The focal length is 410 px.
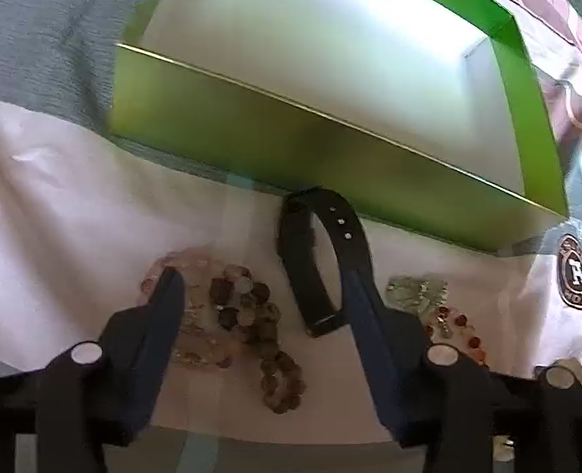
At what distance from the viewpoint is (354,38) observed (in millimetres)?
294

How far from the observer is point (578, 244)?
354 mm

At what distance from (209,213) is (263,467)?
0.435 feet

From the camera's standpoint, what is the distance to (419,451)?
0.216 metres

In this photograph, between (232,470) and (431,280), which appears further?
(431,280)

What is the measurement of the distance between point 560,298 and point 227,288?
0.305m

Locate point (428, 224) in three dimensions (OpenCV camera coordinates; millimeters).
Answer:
(86, -6, 248)

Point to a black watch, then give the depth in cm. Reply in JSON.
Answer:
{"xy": [318, 254], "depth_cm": 22.4}

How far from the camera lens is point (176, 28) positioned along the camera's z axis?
22.8 cm

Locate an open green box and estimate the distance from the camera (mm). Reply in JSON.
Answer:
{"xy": [290, 142], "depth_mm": 184}

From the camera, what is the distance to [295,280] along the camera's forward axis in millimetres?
212

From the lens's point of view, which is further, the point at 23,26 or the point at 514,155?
the point at 514,155

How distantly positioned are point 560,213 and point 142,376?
264mm

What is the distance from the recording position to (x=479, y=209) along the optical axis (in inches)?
8.81

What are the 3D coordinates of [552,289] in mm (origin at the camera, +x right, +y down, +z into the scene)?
(231, 55, 311)

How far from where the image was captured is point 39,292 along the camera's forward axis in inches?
6.28

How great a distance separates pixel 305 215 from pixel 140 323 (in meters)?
0.134

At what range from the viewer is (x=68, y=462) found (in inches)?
2.00
